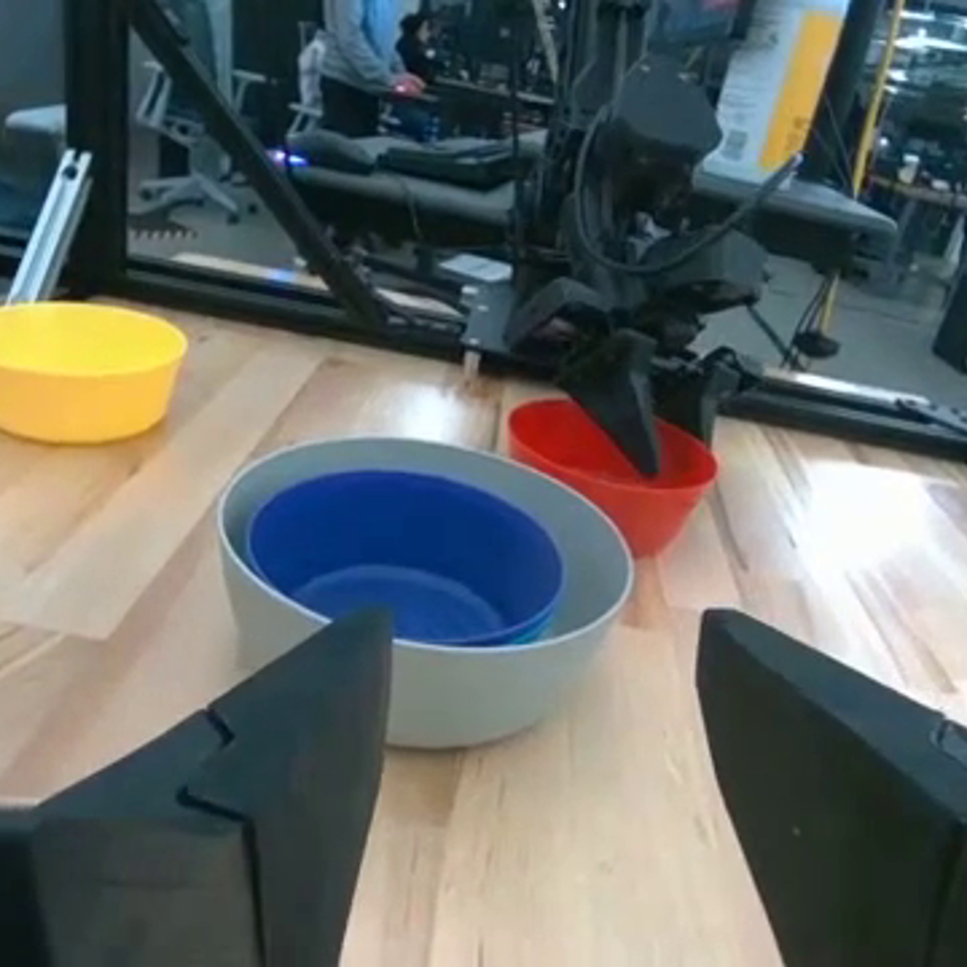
Q1. Does the grey bowl at (474, 694) lie left or right of the jaws?
A1. left

Q2. sideways move needed to align with the dark blue round plastic bowl at (372, 538)?
A2. 5.9 cm left

Q3. Which direction and how far sideways to align the fingertips with the red bowl at (654, 506)?
A3. 7.6 cm right

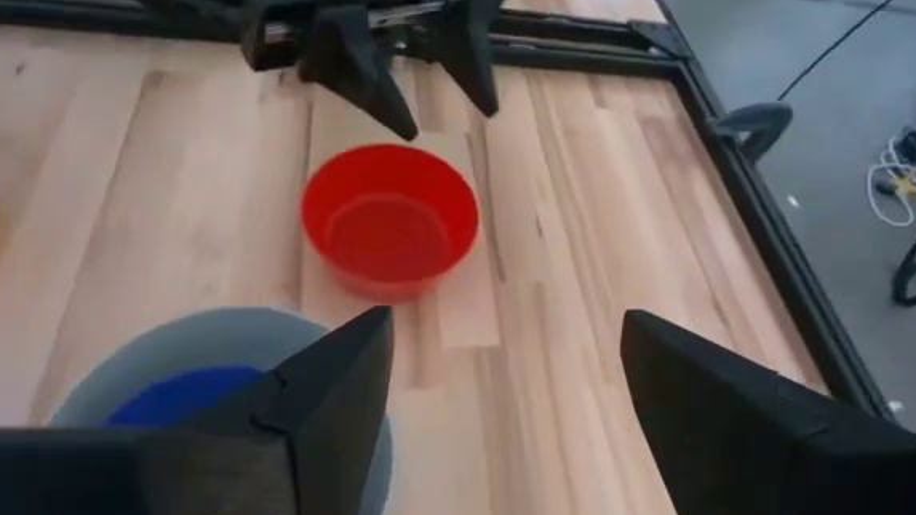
Q4. Does the red bowl at (389, 202) lie left or right of the jaws?
A4. left

Q5. sideways move needed to align with the grey bowl at (237, 336)?
A5. 13.6 cm left

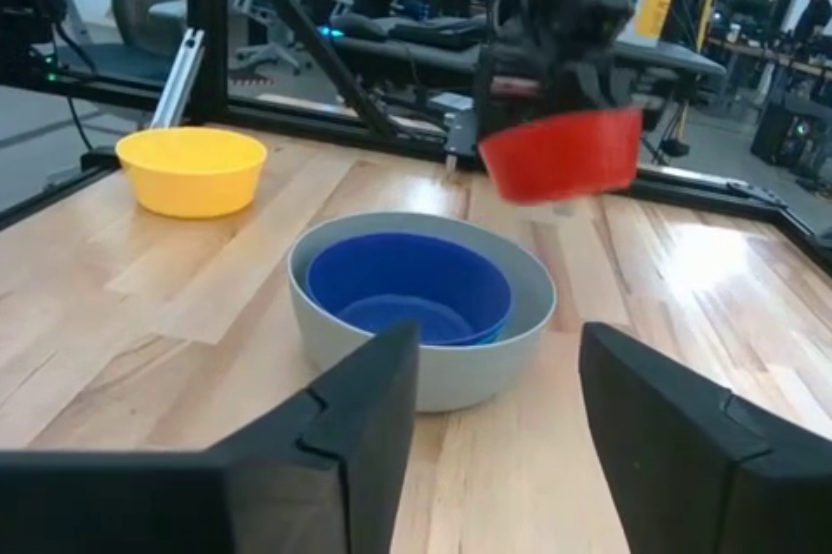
Q6. Does the red bowl at (560, 157) lie left or right of the jaws?
A6. right

Q7. sideways move needed to align with the grey bowl at (468, 372)?
A7. 0.5 cm left

